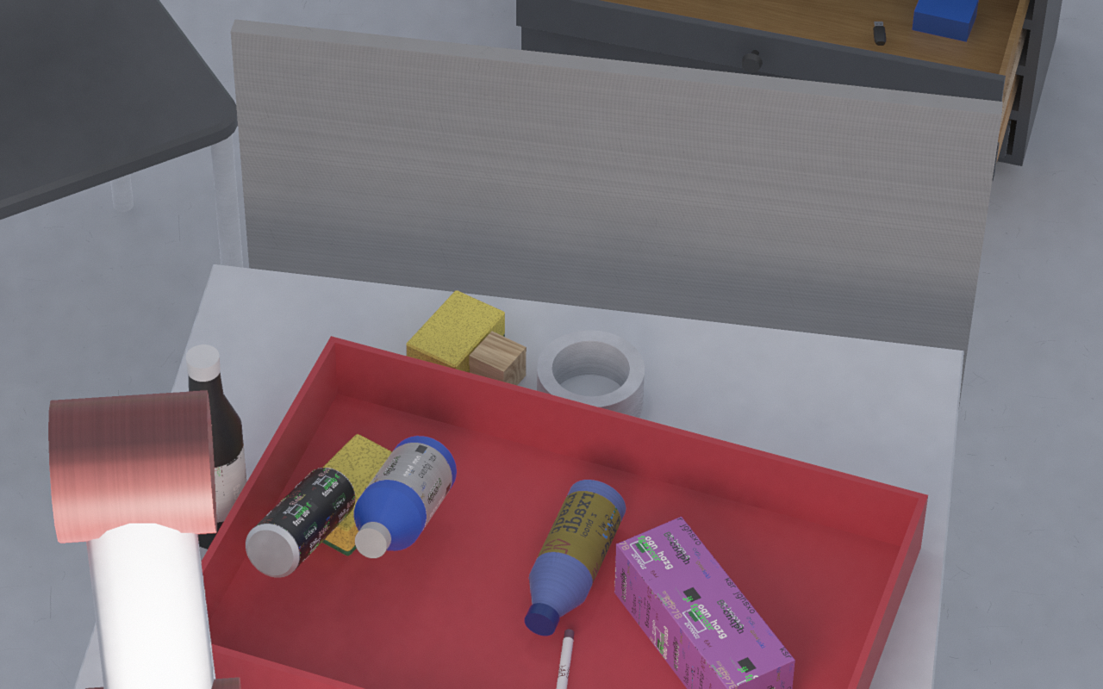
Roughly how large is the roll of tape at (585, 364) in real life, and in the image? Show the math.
True span: about 10.5 cm
Edges: (541, 353), (644, 380)
Span in the image = sqrt((644 - 541)^2 + (380 - 353)^2) = 106 px
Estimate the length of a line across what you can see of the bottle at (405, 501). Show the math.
True span: about 6.4 cm
Edges: (373, 479), (430, 519)
Span in the image = sqrt((430 - 373)^2 + (519 - 479)^2) = 70 px
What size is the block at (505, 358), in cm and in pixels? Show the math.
True span: about 5.3 cm
Edges: (474, 350), (526, 364)
Span in the image = sqrt((526 - 474)^2 + (364 - 350)^2) = 54 px
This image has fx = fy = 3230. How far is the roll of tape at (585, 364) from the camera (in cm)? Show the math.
Distance = focal length * true span / span in the image = 3230 * 10.5 / 106 = 320.0 cm
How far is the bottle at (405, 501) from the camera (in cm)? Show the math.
Distance = focal length * true span / span in the image = 3230 * 6.4 / 70 = 295.3 cm
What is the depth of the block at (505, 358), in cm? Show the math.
Distance = focal length * true span / span in the image = 3230 * 5.3 / 54 = 317.0 cm
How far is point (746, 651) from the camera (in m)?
2.869
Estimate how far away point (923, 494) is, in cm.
300.0
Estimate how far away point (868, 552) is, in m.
3.045
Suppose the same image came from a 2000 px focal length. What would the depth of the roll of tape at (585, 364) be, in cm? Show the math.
Distance = focal length * true span / span in the image = 2000 * 10.5 / 106 = 198.1 cm
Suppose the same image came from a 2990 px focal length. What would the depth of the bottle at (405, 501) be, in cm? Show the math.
Distance = focal length * true span / span in the image = 2990 * 6.4 / 70 = 273.4 cm
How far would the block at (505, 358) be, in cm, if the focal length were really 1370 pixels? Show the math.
Distance = focal length * true span / span in the image = 1370 * 5.3 / 54 = 134.5 cm
